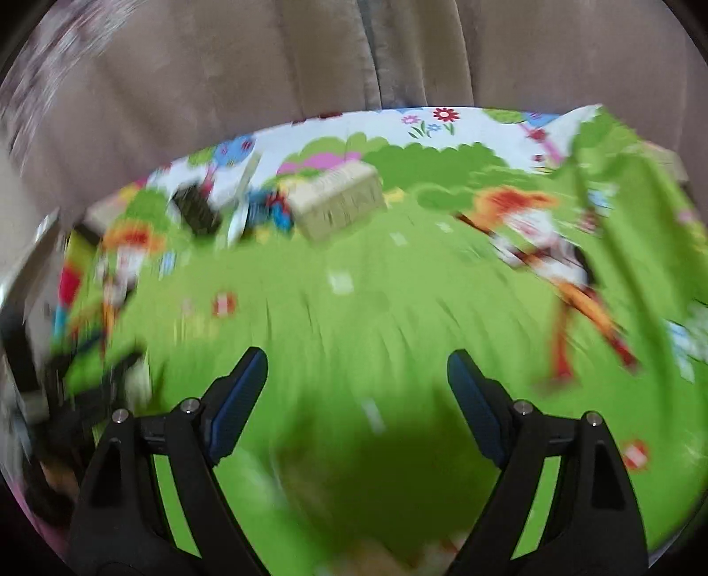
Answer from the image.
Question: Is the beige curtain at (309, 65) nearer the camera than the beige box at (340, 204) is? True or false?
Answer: False.

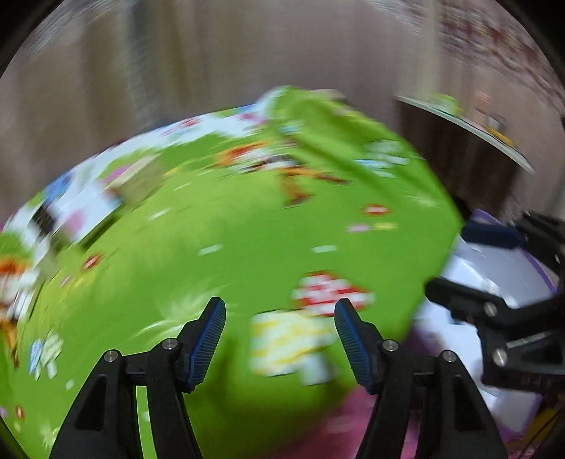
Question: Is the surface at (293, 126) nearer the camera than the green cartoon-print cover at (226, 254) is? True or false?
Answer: False.

